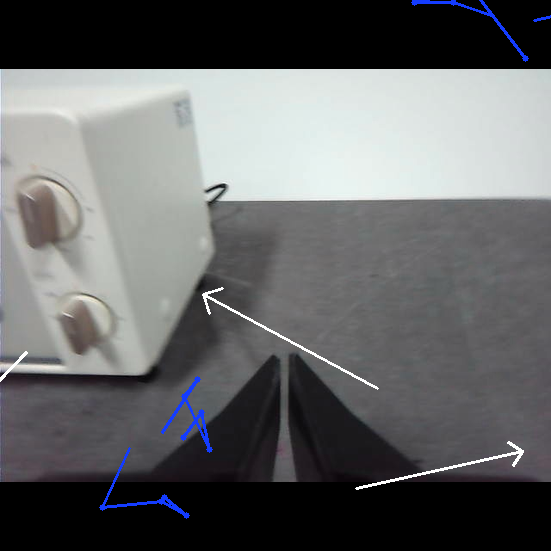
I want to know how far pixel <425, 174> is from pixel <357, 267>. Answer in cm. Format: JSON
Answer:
{"result_cm": 28.6}
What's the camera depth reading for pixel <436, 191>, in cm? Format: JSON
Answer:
{"result_cm": 66.6}
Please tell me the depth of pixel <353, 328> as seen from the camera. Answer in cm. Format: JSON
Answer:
{"result_cm": 36.3}
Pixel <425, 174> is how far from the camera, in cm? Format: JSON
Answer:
{"result_cm": 65.4}
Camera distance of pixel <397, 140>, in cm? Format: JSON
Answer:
{"result_cm": 63.4}
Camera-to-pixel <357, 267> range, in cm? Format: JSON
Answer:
{"result_cm": 47.0}
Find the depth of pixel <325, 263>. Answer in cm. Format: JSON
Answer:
{"result_cm": 48.2}
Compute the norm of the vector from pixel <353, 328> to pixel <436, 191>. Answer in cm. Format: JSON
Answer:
{"result_cm": 40.8}
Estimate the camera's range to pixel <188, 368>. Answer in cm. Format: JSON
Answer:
{"result_cm": 32.3}
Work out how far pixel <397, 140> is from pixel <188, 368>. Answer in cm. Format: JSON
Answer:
{"result_cm": 50.4}
